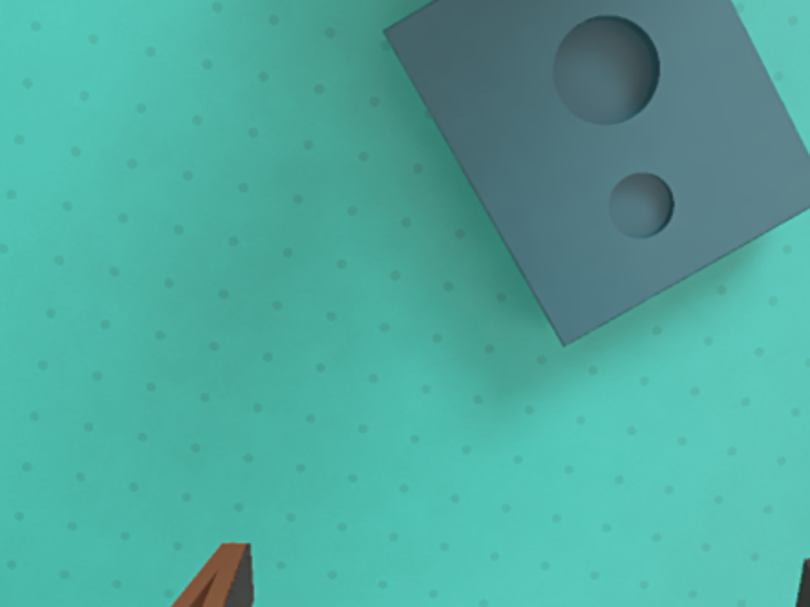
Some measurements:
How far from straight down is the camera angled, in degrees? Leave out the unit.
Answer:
11
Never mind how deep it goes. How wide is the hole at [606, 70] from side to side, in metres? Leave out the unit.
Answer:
0.019
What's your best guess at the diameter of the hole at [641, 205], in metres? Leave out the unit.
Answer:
0.012
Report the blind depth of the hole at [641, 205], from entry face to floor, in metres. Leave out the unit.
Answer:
0.003
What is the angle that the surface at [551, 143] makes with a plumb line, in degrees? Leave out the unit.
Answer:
90
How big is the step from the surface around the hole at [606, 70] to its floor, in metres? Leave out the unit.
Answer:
0.006
